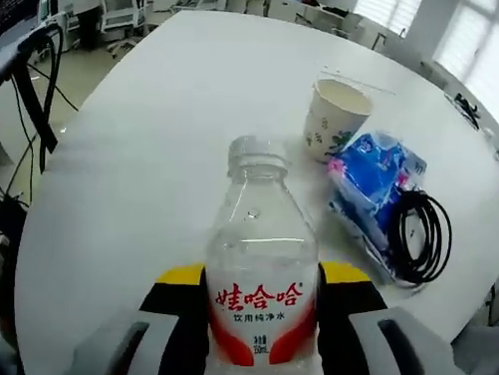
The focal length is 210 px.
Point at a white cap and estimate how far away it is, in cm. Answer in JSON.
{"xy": [248, 151], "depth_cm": 9.7}
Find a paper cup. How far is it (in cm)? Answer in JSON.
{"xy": [339, 109], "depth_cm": 18.3}
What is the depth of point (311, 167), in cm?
24.1
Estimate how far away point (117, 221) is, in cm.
15.0
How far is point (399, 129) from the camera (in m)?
0.376
